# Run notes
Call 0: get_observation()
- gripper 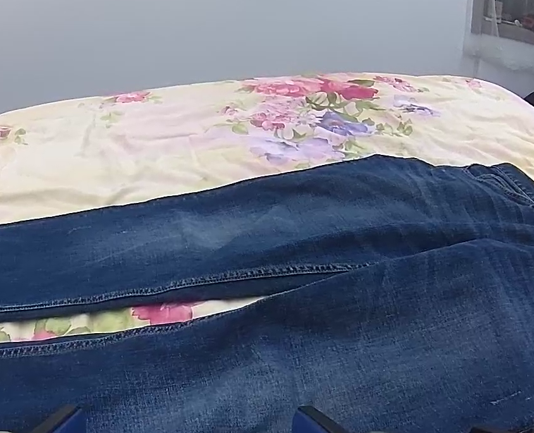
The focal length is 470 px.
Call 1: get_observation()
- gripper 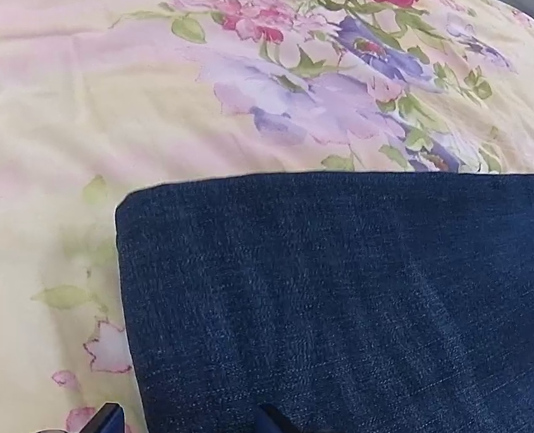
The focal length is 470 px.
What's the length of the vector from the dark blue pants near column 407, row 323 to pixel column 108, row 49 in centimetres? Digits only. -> 25.4
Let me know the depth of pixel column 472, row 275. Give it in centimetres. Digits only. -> 23.3
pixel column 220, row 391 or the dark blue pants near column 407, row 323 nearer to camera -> pixel column 220, row 391
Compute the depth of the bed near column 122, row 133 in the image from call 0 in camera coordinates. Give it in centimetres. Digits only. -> 76.8
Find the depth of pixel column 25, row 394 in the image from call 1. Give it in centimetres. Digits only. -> 15.6
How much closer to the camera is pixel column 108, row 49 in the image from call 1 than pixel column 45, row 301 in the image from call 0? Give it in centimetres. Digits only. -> 11.0
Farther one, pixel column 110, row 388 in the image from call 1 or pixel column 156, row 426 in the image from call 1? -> pixel column 110, row 388 in the image from call 1
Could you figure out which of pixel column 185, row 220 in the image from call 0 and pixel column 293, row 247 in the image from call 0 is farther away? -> pixel column 185, row 220 in the image from call 0
